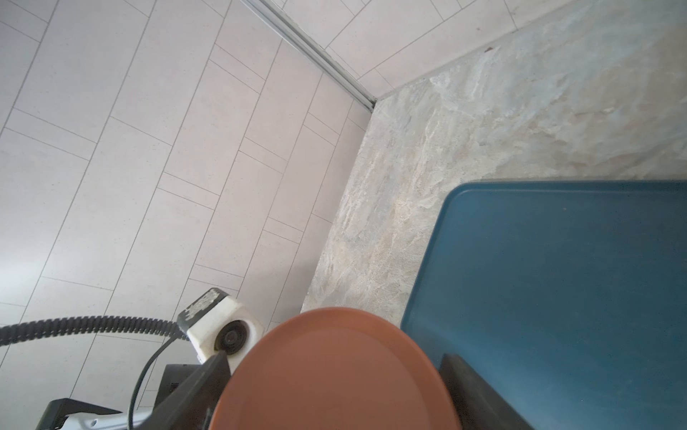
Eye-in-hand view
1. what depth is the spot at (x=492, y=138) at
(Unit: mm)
395
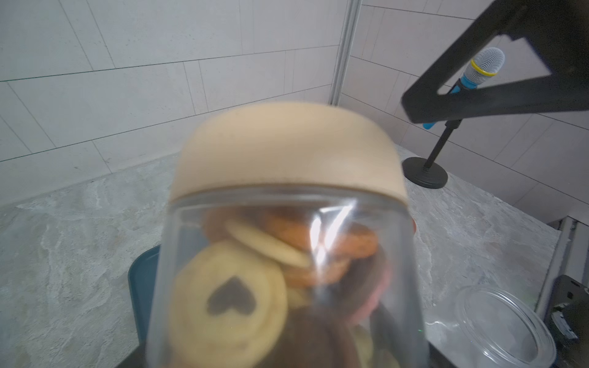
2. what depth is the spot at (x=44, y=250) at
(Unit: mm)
338
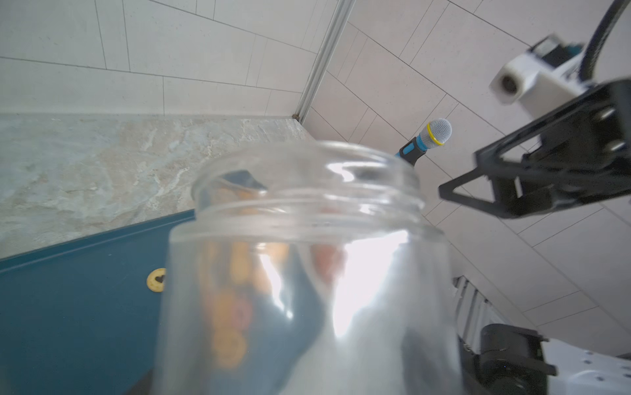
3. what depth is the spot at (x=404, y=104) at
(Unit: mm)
609
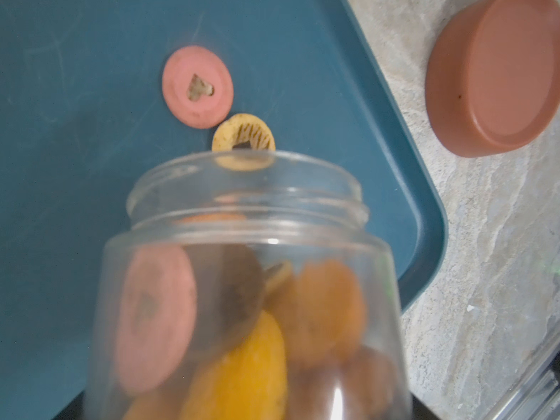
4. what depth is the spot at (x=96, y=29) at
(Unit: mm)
86
